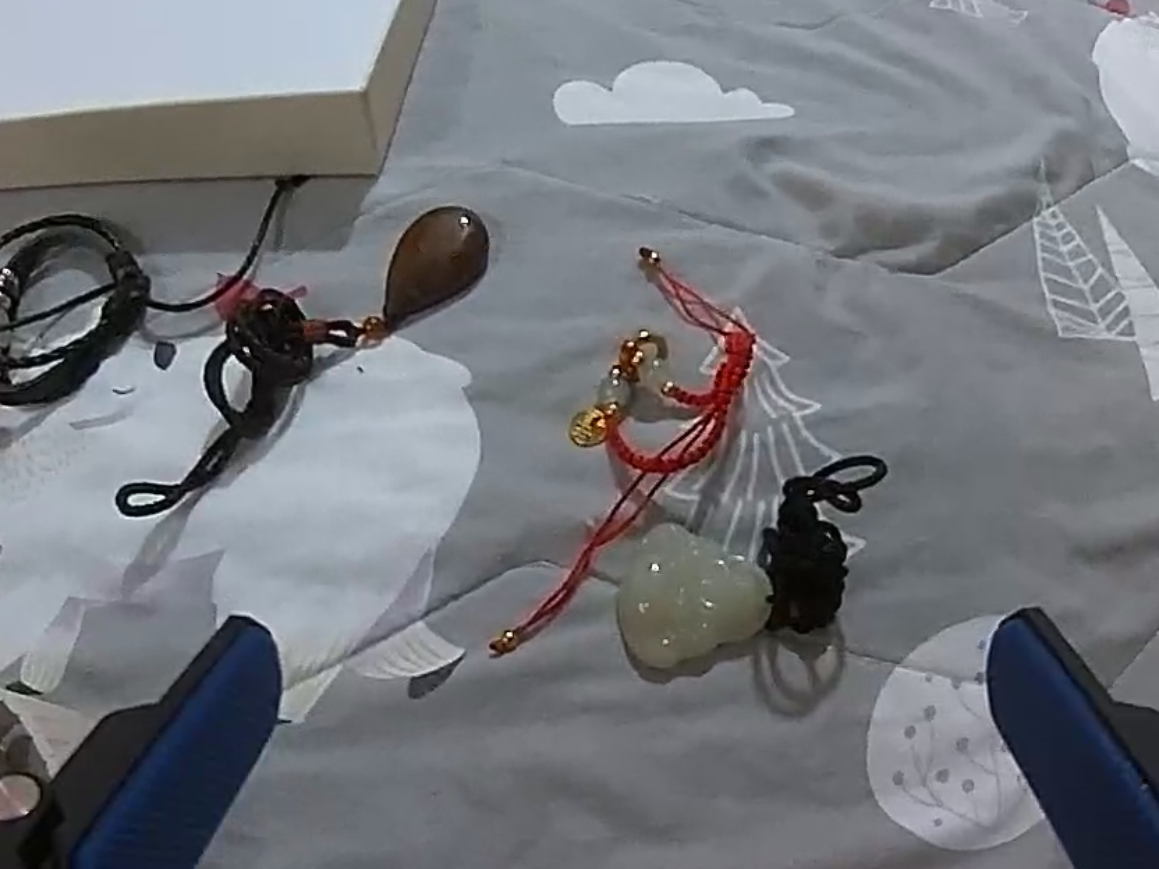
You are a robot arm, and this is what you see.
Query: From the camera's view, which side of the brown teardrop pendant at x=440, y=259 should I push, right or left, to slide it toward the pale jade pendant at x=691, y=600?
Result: left
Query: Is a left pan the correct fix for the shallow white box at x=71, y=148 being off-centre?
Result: yes
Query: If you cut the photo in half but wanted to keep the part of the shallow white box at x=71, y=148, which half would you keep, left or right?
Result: left
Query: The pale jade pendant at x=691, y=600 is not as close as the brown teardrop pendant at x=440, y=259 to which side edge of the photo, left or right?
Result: left
